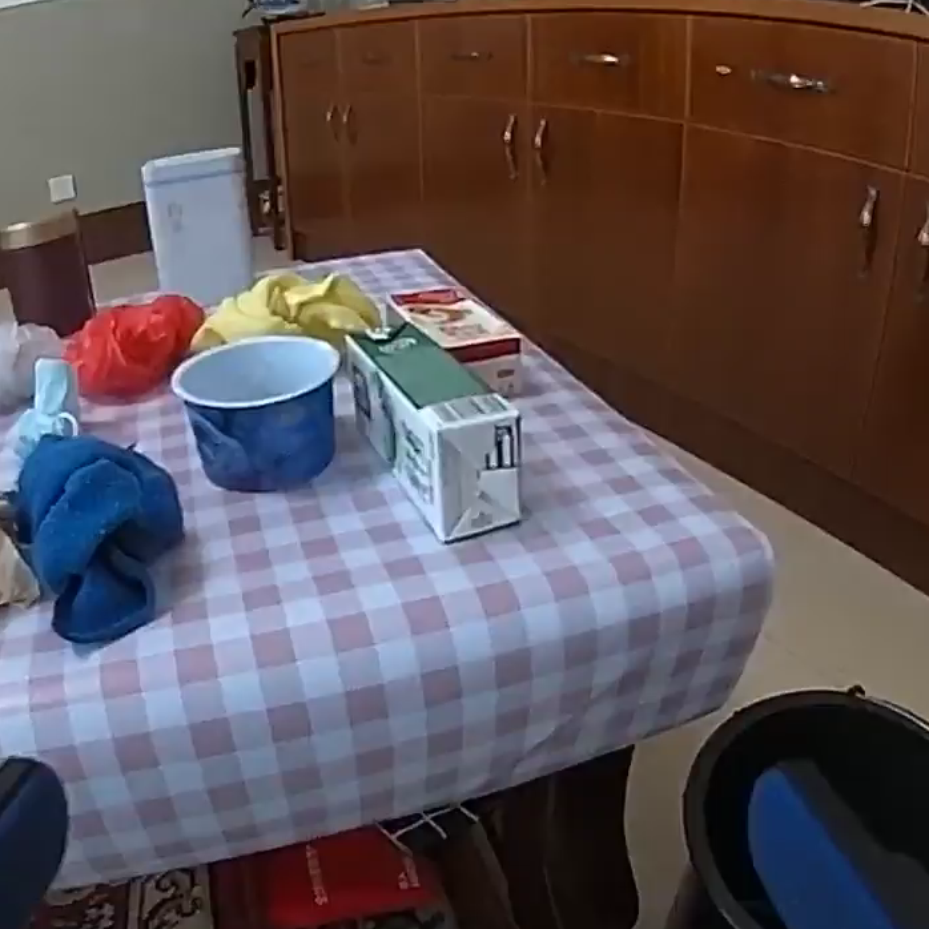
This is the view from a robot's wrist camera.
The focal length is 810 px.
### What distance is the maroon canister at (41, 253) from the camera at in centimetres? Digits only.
57

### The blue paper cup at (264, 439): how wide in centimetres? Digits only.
7

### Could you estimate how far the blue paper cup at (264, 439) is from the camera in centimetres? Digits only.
37

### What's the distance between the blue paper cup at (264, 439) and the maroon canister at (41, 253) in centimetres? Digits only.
35

